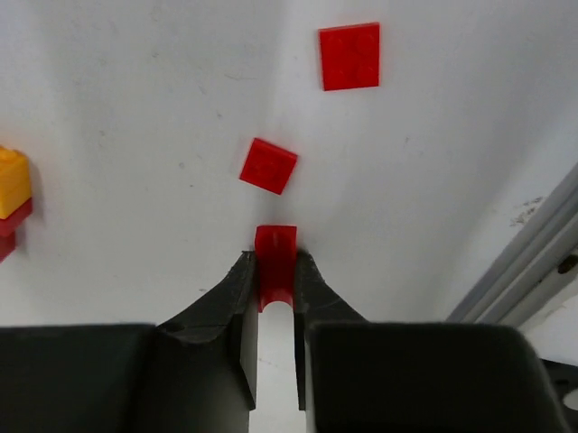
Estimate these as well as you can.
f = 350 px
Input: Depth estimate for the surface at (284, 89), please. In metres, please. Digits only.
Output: 0.10
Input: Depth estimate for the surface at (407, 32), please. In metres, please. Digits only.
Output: 0.09
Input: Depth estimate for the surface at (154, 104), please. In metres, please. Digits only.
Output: 0.11
